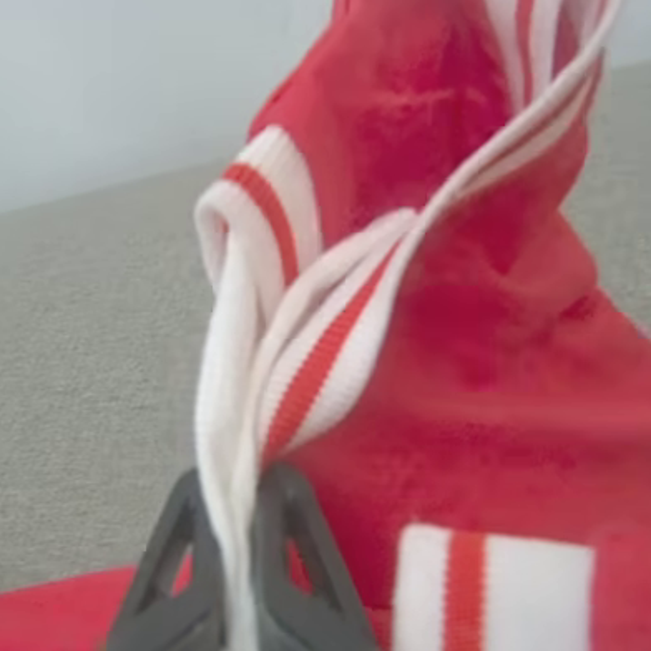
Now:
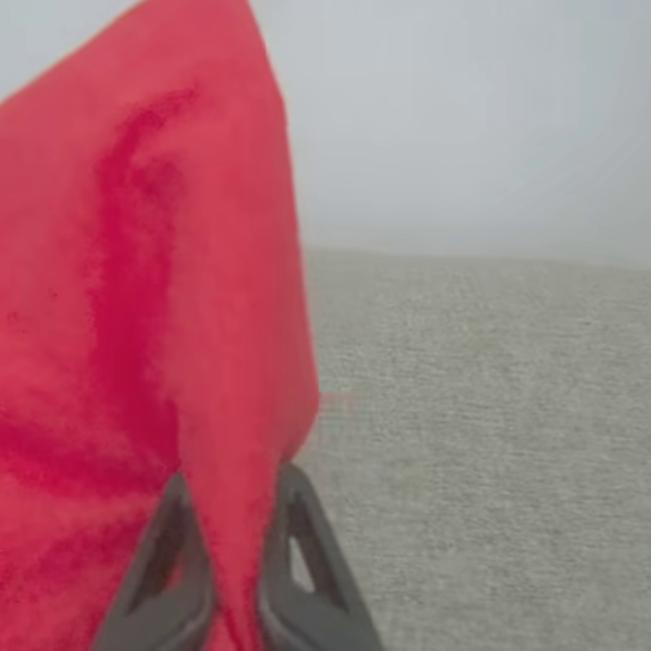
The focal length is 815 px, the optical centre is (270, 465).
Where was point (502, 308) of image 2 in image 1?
out of view
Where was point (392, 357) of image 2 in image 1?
out of view
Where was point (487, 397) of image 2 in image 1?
out of view
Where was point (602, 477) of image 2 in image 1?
out of view
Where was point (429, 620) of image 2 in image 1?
out of view
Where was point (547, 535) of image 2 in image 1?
out of view
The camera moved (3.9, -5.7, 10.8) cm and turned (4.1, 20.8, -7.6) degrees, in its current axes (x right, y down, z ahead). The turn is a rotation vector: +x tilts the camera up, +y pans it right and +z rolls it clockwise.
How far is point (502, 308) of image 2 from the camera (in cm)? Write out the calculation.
Same point in image 1: out of view, so can't triangulate
Depth by eye ≈ 28.3 cm
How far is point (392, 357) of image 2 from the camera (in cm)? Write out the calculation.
Same point in image 1: out of view, so can't triangulate
Depth by eye ≈ 25.6 cm
